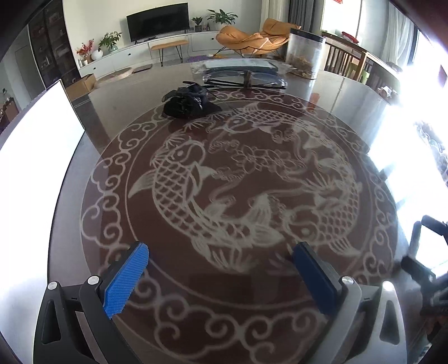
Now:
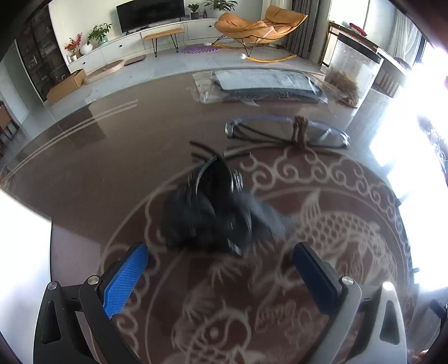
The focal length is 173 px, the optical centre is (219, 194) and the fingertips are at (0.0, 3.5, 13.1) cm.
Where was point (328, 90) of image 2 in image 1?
[283, 68]
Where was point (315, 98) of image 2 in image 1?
[272, 72]
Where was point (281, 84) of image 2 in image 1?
[246, 64]
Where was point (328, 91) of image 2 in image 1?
[283, 68]
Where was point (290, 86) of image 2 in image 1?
[253, 65]
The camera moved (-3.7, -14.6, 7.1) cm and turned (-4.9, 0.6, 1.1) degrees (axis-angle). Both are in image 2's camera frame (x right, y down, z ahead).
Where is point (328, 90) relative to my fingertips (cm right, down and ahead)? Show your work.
Same point in image 1: (283, 68)
Lens distortion: too large to triangulate
Depth by eye ~ 19.6 cm
Right of the camera ~ 17.0 cm
Down from the camera ~ -16.3 cm
Offset = (right, down, depth) - fingertips = (17.0, -16.3, 19.6) - (0.0, 3.5, 13.1) = (17.0, -19.8, 6.5) cm
If I closed now, would that point be between the fingertips? no
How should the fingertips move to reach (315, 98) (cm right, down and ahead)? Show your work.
Same point in image 1: (272, 72)
Lens distortion: too large to triangulate
Depth by eye ~ 19.0 cm
Right of the camera ~ 13.7 cm
Down from the camera ~ -13.6 cm
Offset = (right, down, depth) - fingertips = (13.7, -13.6, 19.0) - (0.0, 3.5, 13.1) = (13.7, -17.1, 5.9) cm
If I closed now, would that point be between the fingertips? no
